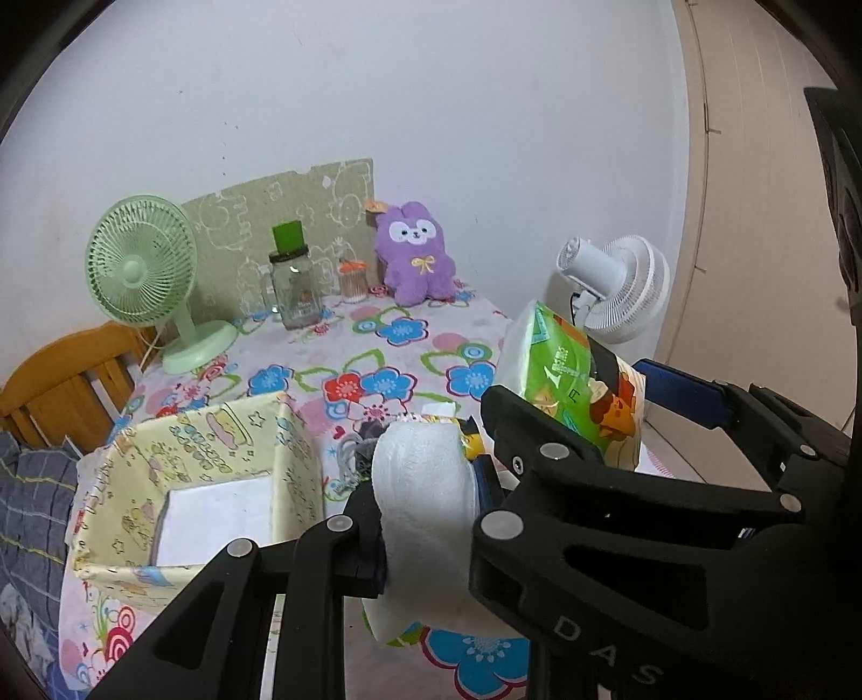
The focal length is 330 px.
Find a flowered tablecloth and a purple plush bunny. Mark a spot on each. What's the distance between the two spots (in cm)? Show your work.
Flowered tablecloth: at (377, 372), depth ≈ 43.3 cm
Purple plush bunny: at (412, 253), depth ≈ 57.2 cm
Offset in the image plane ≈ 22.0 cm
Depth offset = 57.2 - 43.3 = 13.9 cm
Straight-line distance = sqrt(offset in the image plane^2 + depth offset^2) = sqrt(22.0^2 + 13.9^2) = 26.0 cm
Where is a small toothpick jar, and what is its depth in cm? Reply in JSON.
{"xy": [353, 280], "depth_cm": 60.2}
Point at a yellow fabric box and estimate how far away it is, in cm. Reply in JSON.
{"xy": [205, 453], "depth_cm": 24.5}
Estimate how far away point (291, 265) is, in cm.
49.3
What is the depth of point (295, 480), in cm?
20.0
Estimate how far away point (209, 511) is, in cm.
24.4
